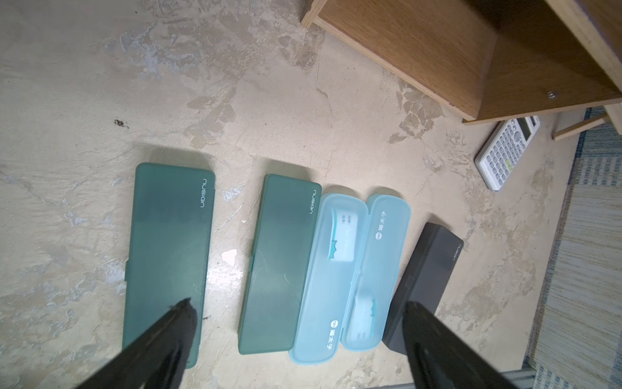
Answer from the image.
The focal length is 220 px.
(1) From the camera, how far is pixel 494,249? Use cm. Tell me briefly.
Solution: 43.9cm, roughly.
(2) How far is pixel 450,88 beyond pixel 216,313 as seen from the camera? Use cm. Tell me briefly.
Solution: Pixel 450,88 is 7.0cm farther back.
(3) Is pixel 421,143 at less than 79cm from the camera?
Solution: Yes.
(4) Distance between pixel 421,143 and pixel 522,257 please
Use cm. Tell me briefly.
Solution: 38.7cm
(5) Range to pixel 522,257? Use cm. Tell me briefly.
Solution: 47.8cm.
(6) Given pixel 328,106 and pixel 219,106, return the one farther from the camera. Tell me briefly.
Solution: Pixel 328,106 lies farther out.
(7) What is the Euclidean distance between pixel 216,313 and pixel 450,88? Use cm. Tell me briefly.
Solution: roughly 43.5cm
